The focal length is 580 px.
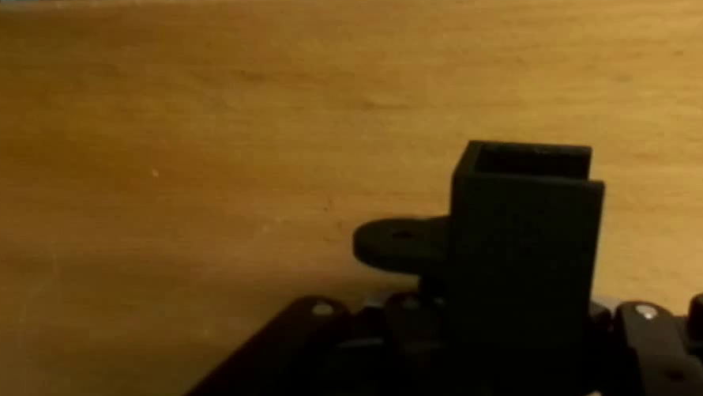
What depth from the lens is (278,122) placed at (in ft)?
0.726

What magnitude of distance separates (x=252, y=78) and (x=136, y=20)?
5.4 cm

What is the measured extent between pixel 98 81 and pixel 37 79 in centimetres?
3.1

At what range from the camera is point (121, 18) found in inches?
9.09

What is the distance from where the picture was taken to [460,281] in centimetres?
12.0

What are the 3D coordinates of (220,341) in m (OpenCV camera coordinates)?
(-0.057, 0.063, 0.255)

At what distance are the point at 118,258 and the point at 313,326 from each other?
172mm

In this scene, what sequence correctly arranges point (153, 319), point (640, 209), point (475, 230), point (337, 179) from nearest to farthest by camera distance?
point (475, 230)
point (640, 209)
point (337, 179)
point (153, 319)

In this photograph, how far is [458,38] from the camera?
7.69 inches

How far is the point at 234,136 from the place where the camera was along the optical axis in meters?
0.228

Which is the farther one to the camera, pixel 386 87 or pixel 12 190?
pixel 12 190

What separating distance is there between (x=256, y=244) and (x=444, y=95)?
0.317 feet

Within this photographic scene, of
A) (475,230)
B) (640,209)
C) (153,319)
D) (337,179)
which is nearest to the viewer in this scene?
(475,230)

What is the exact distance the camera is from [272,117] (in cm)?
22.2

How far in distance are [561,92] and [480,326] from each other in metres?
0.102

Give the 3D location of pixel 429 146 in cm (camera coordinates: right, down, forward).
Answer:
(2.8, -1.8, 20.7)

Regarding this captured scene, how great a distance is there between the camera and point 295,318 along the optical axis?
0.389 ft

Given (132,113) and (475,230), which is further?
(132,113)

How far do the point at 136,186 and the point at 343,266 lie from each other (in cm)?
9.6

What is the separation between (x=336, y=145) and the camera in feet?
0.711

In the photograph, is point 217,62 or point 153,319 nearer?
point 217,62

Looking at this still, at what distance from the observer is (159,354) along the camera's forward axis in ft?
0.876

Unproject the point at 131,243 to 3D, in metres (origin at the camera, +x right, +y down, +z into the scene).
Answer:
(-0.097, 0.020, 0.256)
